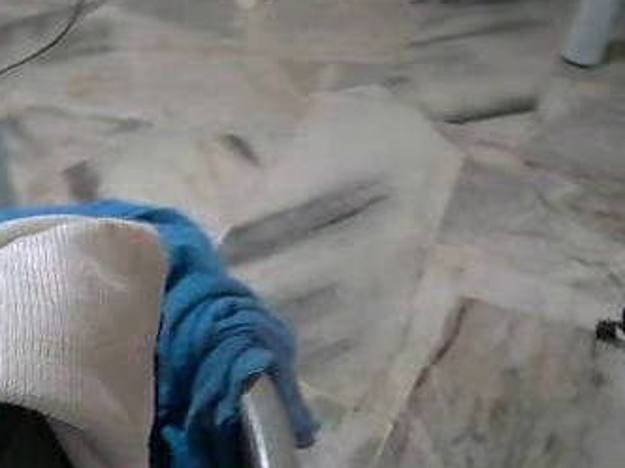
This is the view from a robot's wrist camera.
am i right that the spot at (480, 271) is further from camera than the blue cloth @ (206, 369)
yes
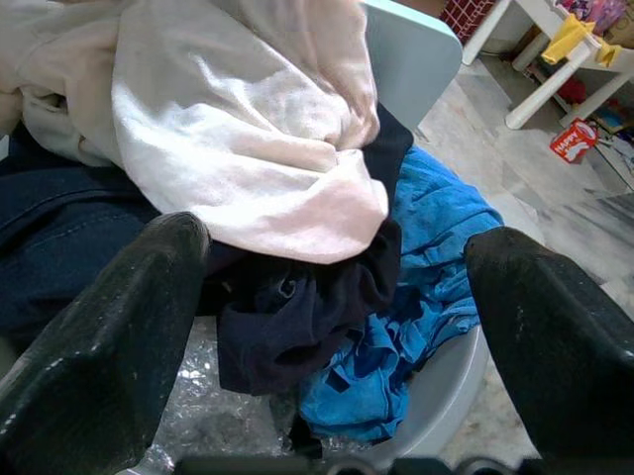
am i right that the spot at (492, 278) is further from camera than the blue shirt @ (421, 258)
no
